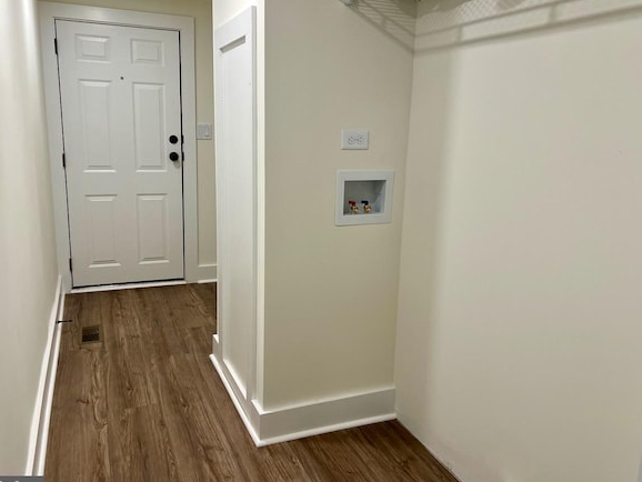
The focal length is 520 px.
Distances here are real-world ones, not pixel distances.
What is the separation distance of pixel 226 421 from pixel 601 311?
167cm

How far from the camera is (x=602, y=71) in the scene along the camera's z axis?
142 centimetres

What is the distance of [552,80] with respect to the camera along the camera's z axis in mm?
1567

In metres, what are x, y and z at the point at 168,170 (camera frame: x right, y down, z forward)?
(-1.26, -0.58, 4.27)

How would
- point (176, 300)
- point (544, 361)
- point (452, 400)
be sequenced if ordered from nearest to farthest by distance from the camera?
point (544, 361) < point (452, 400) < point (176, 300)

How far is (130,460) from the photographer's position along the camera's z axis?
2.12 metres

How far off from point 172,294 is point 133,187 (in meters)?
0.92

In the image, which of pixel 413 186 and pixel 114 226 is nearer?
pixel 413 186

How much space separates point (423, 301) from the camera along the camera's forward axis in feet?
7.29

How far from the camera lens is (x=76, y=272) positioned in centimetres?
418

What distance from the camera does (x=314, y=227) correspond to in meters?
2.18

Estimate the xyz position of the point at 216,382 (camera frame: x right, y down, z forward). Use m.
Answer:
(-0.56, 0.76, 2.79)

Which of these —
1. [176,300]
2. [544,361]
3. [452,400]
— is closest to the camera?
[544,361]

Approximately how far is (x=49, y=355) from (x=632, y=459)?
2.66 m

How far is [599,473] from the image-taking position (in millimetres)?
1492

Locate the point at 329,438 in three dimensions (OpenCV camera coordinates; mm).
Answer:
(37, 872, 2317)

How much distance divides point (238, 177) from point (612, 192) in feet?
5.10

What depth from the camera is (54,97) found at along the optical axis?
384 centimetres

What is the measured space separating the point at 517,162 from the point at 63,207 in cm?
352

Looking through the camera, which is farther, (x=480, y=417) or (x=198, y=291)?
(x=198, y=291)

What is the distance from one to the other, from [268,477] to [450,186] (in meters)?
1.34

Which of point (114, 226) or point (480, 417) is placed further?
point (114, 226)

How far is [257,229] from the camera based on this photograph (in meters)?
2.17
